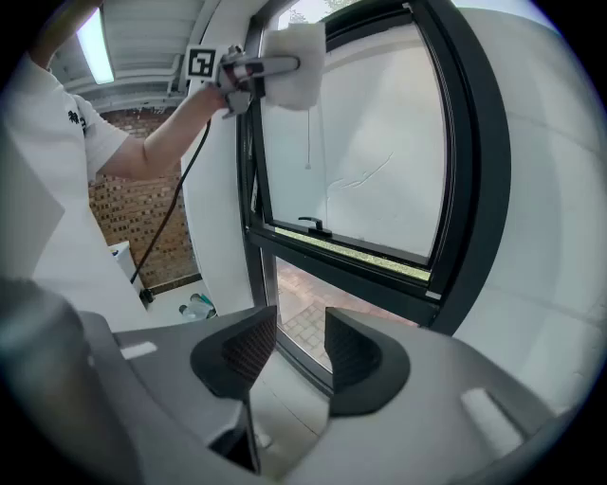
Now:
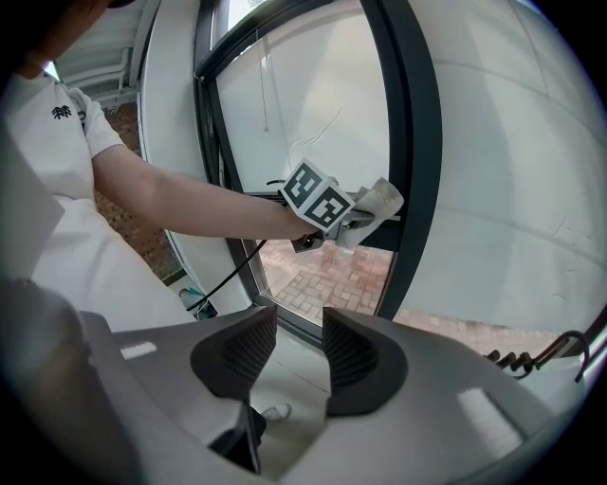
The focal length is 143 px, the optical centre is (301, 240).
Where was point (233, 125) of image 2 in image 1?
[273, 151]
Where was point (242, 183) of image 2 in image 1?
[273, 210]
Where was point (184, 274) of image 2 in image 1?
[199, 278]
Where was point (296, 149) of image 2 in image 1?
[335, 189]
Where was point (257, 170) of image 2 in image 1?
[291, 204]
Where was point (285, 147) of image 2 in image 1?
[324, 185]
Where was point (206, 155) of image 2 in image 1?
[241, 177]
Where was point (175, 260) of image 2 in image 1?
[194, 264]
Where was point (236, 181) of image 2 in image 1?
[268, 209]
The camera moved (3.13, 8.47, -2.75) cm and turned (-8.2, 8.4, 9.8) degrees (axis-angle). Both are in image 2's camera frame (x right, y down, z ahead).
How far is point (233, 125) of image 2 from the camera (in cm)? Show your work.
Match in image 1: (273, 151)
Lens distortion: too large to triangulate
Depth by eye ~ 55.5 cm
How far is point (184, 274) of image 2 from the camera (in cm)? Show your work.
Match in image 1: (199, 278)
Lens distortion: too large to triangulate
Depth by eye ~ 156.6 cm
